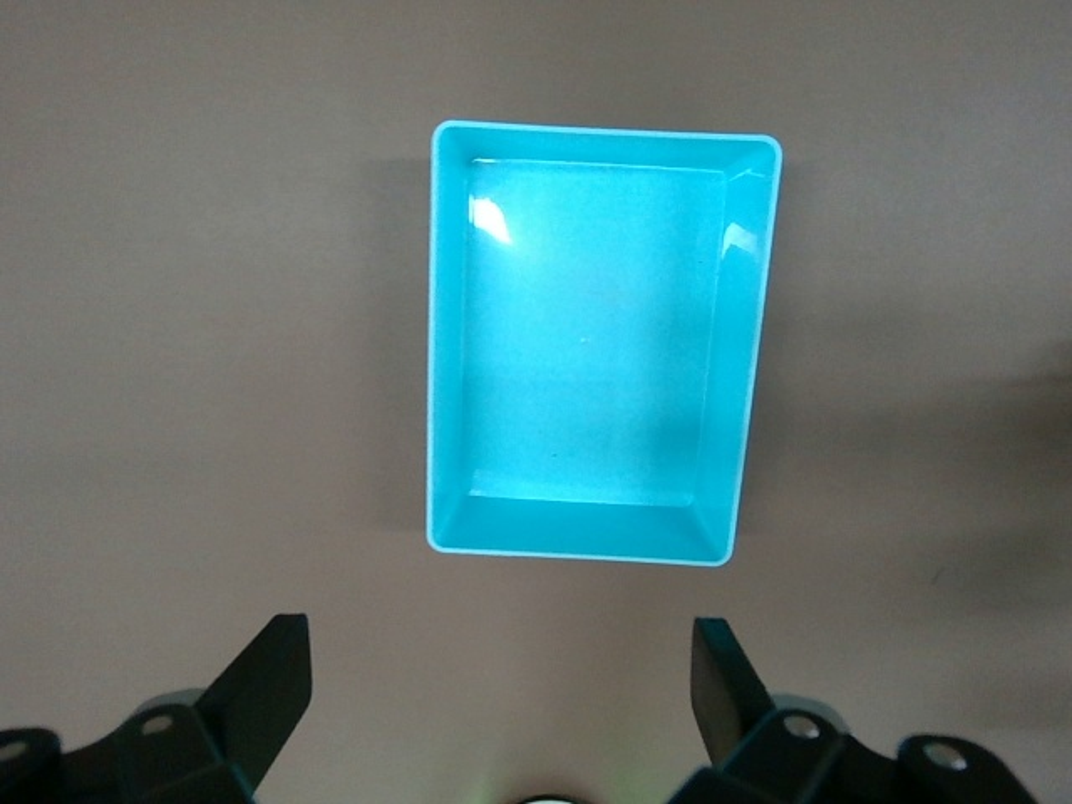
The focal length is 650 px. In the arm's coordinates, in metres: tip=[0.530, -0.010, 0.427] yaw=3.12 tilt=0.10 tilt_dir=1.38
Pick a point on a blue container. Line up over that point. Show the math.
Blue container: pixel (441, 334)
Where the gripper would land: (538, 388)
Error right in the picture ~ -0.071 m
Error up in the picture ~ 0.056 m
Picture right, in the arm's axes = (cos(yaw), sin(yaw)) = (cos(3.12), sin(3.12)) = (-1.000, 0.022)
Picture up, in the arm's axes = (-sin(yaw), cos(yaw)) = (-0.022, -1.000)
Move = error right * picture right + error up * picture up = -0.071 * (-1.000, 0.022) + 0.056 * (-0.022, -1.000) = (0.070, -0.058) m
Goal = tip + move = (0.530, -0.010) + (0.070, -0.058) = (0.600, -0.068) m
Length of the move = sqrt(0.070**2 + (-0.058)**2) = 0.091 m
Lined up before moving (within 0.02 m)? 0.091 >= 0.02, so no
